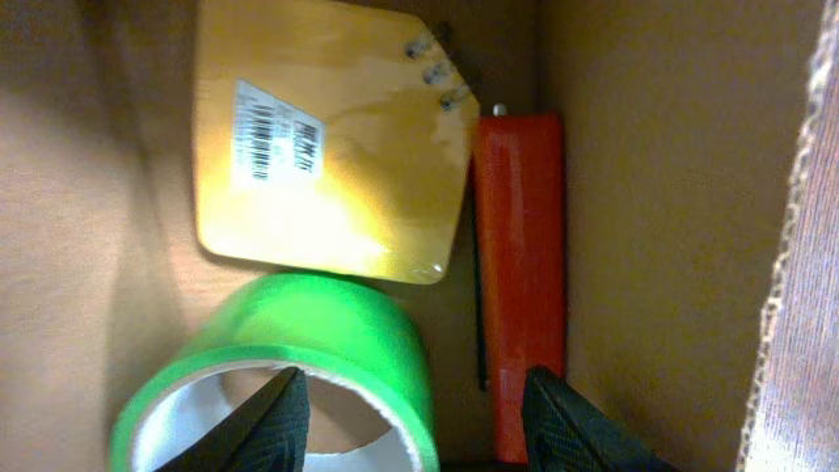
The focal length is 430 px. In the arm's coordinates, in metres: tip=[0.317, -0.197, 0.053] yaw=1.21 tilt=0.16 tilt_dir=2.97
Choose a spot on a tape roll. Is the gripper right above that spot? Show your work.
Tape roll: pixel (316, 323)
Where the gripper would land: (423, 282)
Offset right in the image ~ -0.029 m
Offset up in the image ~ 0.002 m
Image right, in the arm's axes = (cos(yaw), sin(yaw)) = (cos(1.21), sin(1.21)) = (0.353, 0.936)
Image up, in the arm's axes = (-sin(yaw), cos(yaw)) = (-0.936, 0.353)
Move = offset right * image right + offset up * image up = -0.029 * (0.353, 0.936) + 0.002 * (-0.936, 0.353) = (-0.012, -0.026) m
Target = tip + move = (0.317, -0.197) + (-0.012, -0.026) = (0.305, -0.223) m
Distance to move = sqrt((-0.012)**2 + (-0.026)**2) = 0.029 m
Lined up (within 0.02 m)? 0.029 >= 0.02, so no
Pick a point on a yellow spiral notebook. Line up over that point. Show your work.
Yellow spiral notebook: pixel (336, 104)
Where the gripper would land: (423, 282)
Offset right in the image ~ -0.025 m
Offset up in the image ~ 0.060 m
Image right, in the arm's axes = (cos(yaw), sin(yaw)) = (cos(1.21), sin(1.21)) = (0.353, 0.936)
Image up, in the arm's axes = (-sin(yaw), cos(yaw)) = (-0.936, 0.353)
Move = offset right * image right + offset up * image up = -0.025 * (0.353, 0.936) + 0.060 * (-0.936, 0.353) = (-0.065, -0.002) m
Target = tip + move = (0.317, -0.197) + (-0.065, -0.002) = (0.252, -0.199) m
Distance to move = sqrt((-0.065)**2 + (-0.002)**2) = 0.065 m
Already lined up (within 0.02 m)? 0.065 >= 0.02, so no
